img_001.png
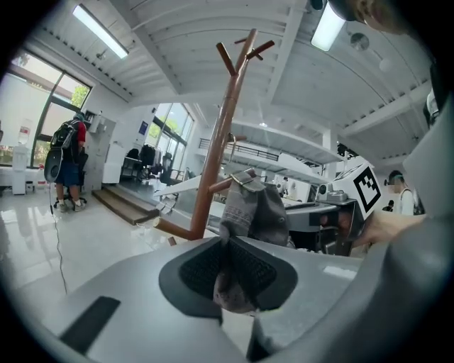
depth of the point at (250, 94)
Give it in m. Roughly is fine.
That's 1.7 m.
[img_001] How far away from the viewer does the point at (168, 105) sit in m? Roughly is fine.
Looks like 3.6 m.
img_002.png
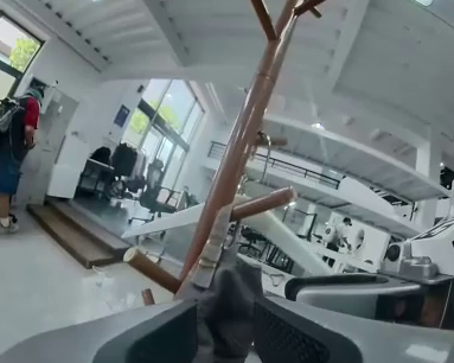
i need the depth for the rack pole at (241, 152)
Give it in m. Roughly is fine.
0.2 m, roughly.
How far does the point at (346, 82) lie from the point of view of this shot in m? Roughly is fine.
1.8 m.
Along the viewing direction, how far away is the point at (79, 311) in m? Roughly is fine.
The point at (79, 311) sits about 0.9 m away.
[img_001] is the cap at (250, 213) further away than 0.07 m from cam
yep
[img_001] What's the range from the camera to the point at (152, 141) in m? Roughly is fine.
About 3.6 m from the camera.
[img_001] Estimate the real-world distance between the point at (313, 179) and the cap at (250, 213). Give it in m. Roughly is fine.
approx 1.9 m
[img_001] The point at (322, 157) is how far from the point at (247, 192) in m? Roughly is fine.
About 2.1 m.
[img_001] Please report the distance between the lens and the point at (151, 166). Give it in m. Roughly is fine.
It's 3.6 m away.
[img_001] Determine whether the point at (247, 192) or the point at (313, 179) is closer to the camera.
The point at (247, 192), I think.
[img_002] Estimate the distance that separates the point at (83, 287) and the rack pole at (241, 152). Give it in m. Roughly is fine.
My estimate is 1.9 m.
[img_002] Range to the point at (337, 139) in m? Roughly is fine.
Roughly 1.3 m from the viewpoint.
